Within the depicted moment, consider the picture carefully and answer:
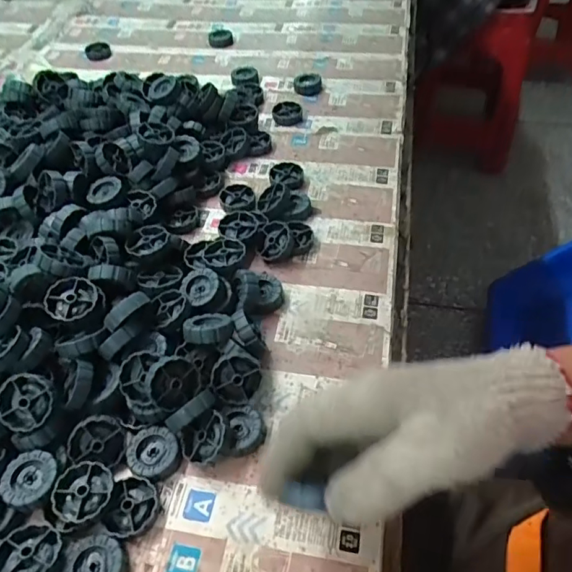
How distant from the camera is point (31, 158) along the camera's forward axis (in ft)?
1.658

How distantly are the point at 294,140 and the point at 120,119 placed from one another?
0.209 meters

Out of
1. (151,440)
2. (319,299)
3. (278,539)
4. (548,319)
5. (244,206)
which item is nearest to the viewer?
(278,539)

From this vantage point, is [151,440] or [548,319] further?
[548,319]

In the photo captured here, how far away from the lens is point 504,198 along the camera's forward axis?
1.385m

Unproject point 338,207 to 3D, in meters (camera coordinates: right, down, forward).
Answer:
(0.058, -0.085, 0.538)

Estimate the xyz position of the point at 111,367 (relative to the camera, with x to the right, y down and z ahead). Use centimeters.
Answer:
(-13.9, 6.5, 39.2)

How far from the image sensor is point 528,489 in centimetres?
40.9

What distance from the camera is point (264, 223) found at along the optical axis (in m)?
0.510

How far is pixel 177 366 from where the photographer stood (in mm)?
362

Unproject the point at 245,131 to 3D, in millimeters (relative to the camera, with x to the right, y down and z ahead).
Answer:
(-49, -186, 595)

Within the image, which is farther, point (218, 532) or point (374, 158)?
point (374, 158)

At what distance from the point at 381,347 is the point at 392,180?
22.3cm

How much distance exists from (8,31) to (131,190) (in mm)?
568

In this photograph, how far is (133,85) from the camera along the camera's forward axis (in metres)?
0.613

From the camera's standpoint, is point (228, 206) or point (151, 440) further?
point (228, 206)

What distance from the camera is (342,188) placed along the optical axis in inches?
21.91

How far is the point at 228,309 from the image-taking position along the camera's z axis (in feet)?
1.428

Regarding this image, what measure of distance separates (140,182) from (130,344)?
21.1 cm

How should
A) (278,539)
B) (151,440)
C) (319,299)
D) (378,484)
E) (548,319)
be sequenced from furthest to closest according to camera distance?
(548,319) > (319,299) > (151,440) > (278,539) > (378,484)

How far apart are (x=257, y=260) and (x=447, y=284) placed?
90.0cm

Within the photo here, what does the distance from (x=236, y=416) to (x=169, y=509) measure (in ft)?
0.260

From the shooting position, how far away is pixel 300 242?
0.496 m
